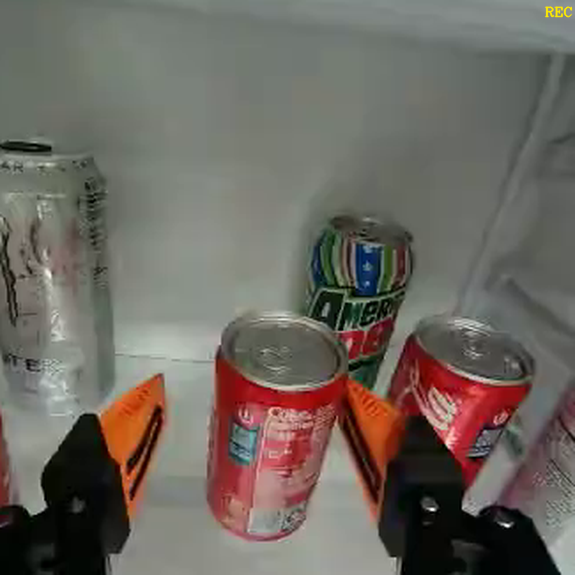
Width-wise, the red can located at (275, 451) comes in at 5.2 centimetres.
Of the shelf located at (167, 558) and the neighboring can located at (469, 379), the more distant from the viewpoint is the shelf.
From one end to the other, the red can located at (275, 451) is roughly 11.0 centimetres.
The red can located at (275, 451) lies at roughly 17.4 centimetres from the camera.
